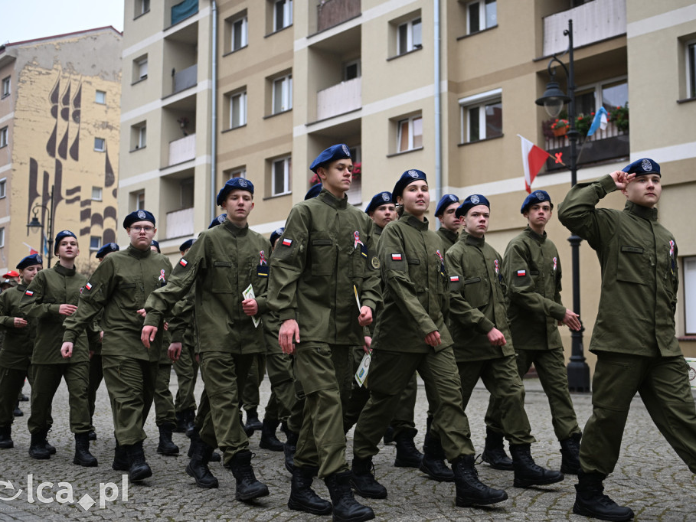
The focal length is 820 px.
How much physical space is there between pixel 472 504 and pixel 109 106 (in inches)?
2027

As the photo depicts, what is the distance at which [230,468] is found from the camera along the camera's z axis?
21.2ft

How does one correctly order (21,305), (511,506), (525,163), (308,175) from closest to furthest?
(511,506)
(21,305)
(525,163)
(308,175)

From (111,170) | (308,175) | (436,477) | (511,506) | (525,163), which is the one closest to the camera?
(511,506)

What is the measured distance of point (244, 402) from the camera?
968cm

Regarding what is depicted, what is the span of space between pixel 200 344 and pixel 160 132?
87.8ft

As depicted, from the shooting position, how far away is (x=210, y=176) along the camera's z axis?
2919 cm

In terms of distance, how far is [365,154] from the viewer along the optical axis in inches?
922

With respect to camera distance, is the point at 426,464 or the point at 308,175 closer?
the point at 426,464

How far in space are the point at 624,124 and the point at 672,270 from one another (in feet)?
44.7

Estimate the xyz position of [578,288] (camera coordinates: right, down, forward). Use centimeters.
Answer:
(427, 50, 1515)

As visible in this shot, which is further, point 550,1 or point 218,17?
point 218,17

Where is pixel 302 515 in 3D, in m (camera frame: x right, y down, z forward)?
(-0.30, 1.66, 5.34)

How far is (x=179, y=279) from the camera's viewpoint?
645 cm

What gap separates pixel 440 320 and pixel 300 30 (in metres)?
21.6

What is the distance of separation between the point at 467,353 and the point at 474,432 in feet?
9.19

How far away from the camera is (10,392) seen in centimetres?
925

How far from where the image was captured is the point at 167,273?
310 inches

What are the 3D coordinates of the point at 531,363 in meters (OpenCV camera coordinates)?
(1.60, 0.90, 7.14)

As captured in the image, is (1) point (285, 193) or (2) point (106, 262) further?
(1) point (285, 193)

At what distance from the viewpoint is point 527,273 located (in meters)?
6.94

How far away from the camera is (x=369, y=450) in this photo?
599 centimetres

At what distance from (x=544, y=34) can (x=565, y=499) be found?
16.0m
